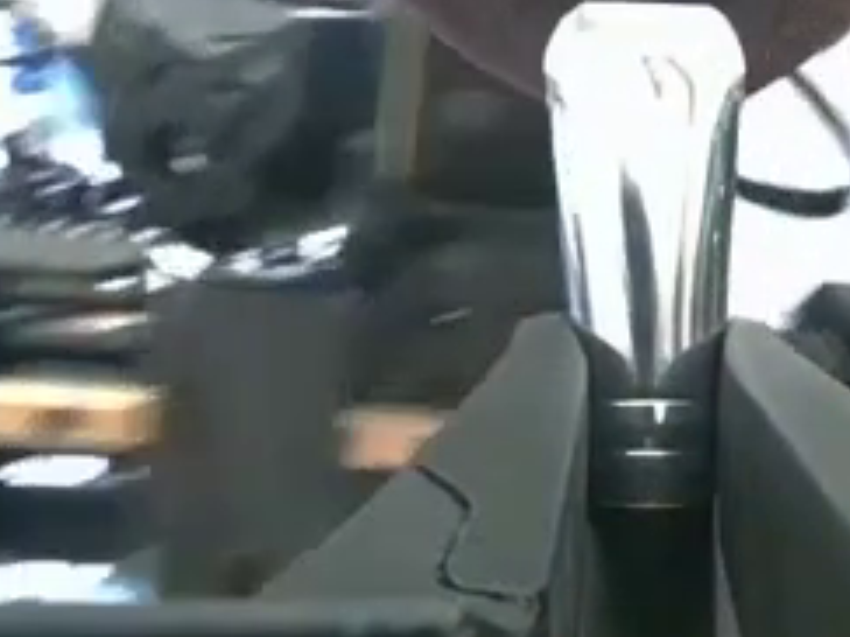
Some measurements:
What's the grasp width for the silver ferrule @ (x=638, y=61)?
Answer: approximately 1.4 cm
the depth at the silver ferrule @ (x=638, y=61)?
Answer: approximately 10.0 cm
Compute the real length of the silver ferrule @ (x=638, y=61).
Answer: approximately 4.4 cm
